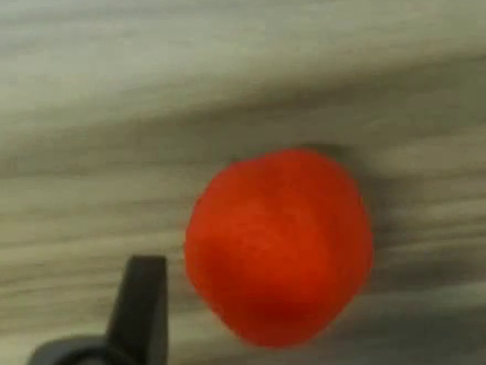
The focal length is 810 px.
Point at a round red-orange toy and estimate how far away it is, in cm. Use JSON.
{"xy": [281, 223], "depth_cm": 17.2}
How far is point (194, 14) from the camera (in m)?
0.203
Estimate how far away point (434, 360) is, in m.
0.222
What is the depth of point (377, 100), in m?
0.205
